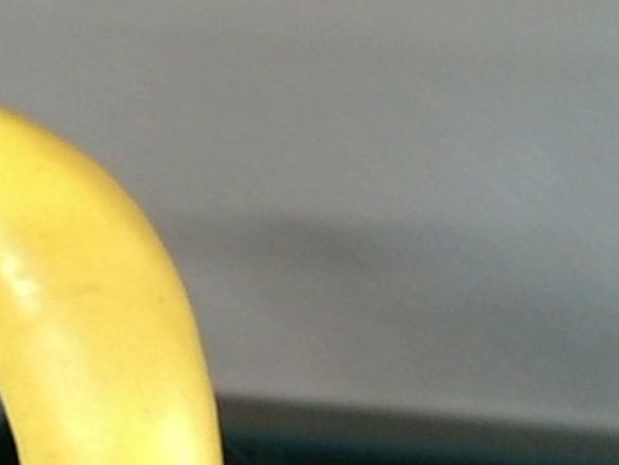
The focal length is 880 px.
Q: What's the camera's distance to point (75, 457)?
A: 13.7 cm
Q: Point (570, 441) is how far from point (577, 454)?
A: 0.6 cm
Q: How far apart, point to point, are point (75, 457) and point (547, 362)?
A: 26.8 cm
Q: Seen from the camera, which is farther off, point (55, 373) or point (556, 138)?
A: Point (556, 138)
